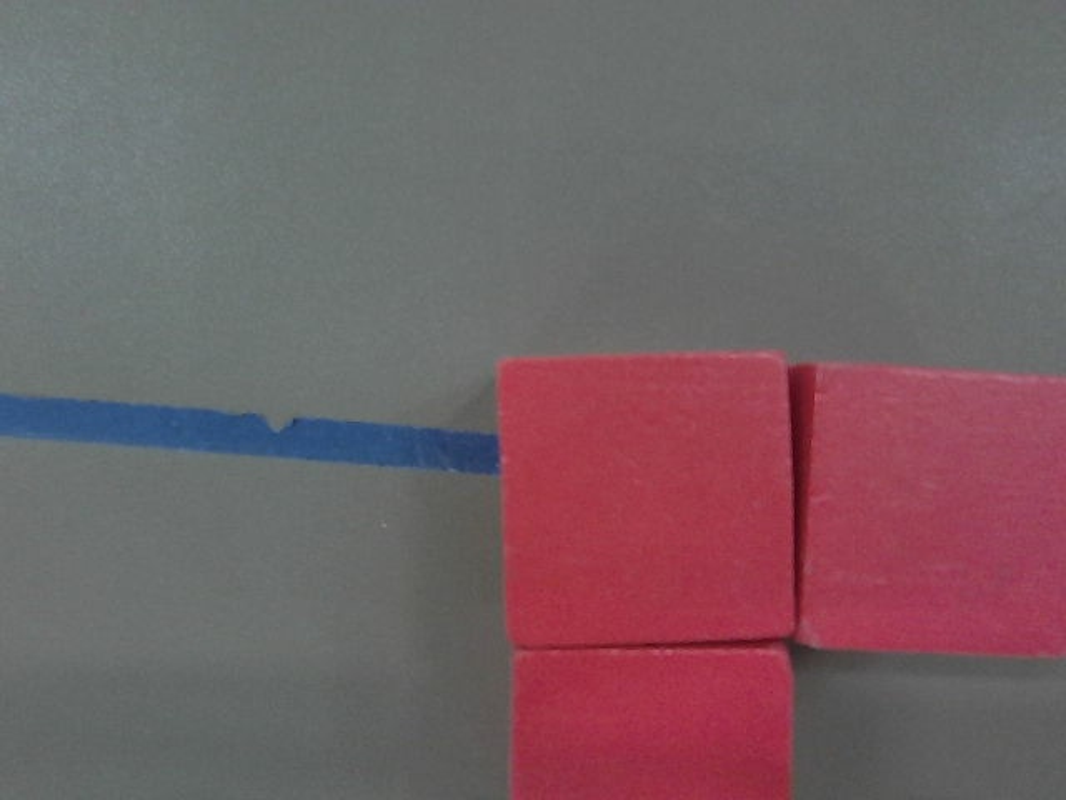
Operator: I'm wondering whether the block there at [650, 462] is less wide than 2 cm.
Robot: no
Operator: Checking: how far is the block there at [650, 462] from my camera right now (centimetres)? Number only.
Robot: 13.5
